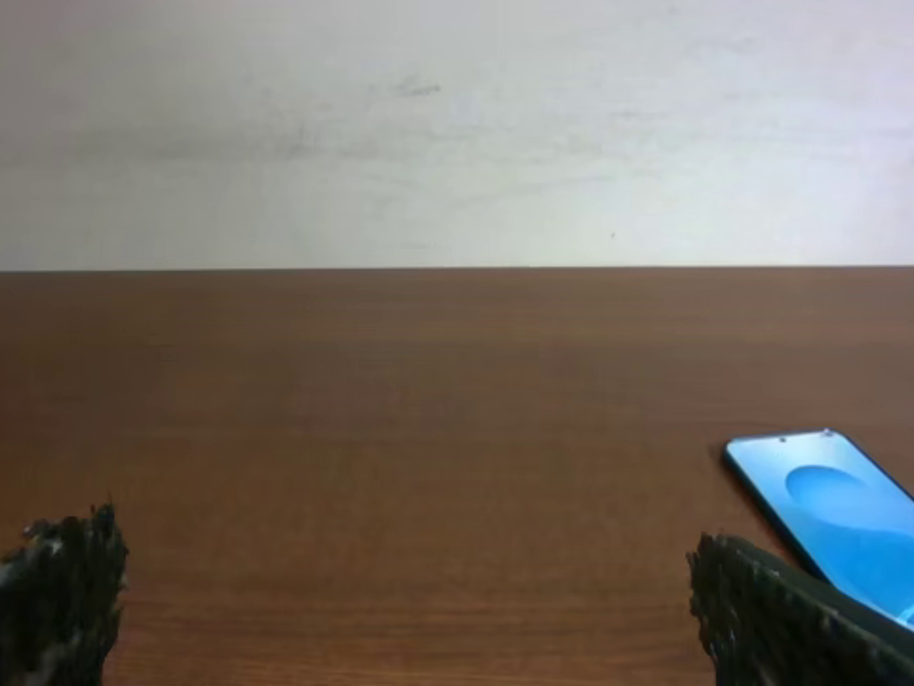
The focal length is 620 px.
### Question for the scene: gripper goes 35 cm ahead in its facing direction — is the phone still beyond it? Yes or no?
no

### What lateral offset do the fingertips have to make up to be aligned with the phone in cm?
22.3 right

